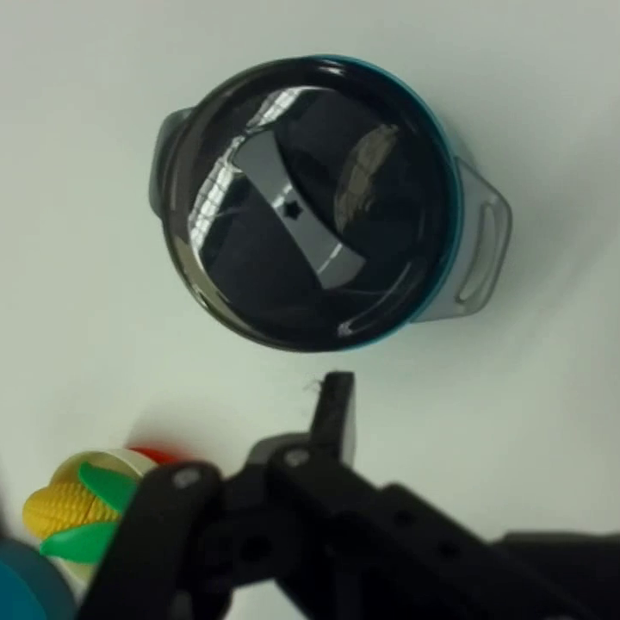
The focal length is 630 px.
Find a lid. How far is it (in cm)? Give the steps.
Location: (312, 182)
Opposite edges: (305, 350), (315, 57)
Size in the image = sqrt((315 - 305)^2 + (350 - 57)^2) = 293 px
Real size: about 10.9 cm
Depth = focal length * real size / size in the image = 630 * 10.9 / 293 = 23.4 cm
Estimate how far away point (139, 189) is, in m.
0.357
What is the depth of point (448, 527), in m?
0.090
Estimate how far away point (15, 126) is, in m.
0.374
